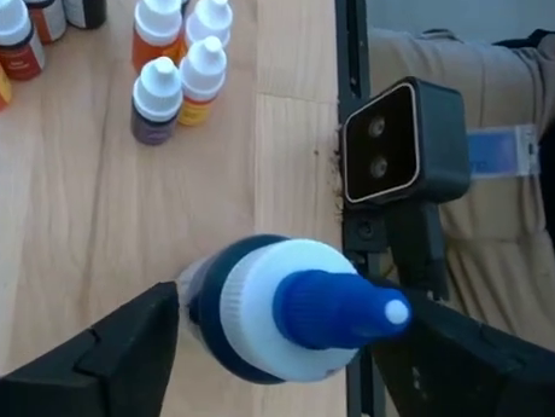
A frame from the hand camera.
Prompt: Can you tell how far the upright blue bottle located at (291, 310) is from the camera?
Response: Approximately 0.066 meters

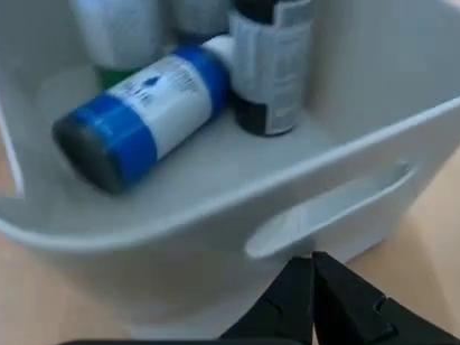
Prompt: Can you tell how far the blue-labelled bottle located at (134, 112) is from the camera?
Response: Approximately 0.149 meters

